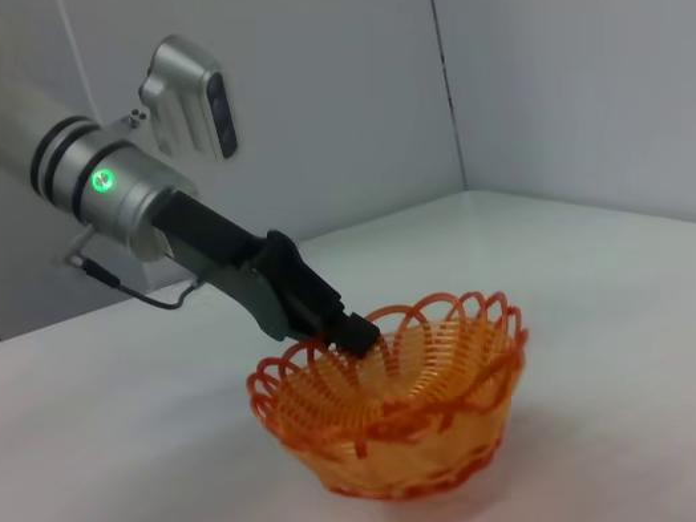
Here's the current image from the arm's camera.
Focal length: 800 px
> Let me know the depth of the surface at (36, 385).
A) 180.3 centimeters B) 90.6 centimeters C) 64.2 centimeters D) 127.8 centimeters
C
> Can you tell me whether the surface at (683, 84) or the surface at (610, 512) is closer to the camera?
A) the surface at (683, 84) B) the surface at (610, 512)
B
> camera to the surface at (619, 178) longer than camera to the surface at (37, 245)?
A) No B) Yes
A
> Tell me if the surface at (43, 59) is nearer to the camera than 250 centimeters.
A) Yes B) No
A
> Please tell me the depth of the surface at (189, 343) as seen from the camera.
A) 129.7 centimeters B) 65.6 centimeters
B
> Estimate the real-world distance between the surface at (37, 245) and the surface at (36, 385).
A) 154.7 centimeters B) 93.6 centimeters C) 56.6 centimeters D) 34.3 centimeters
C
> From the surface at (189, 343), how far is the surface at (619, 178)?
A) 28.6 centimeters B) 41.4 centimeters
B
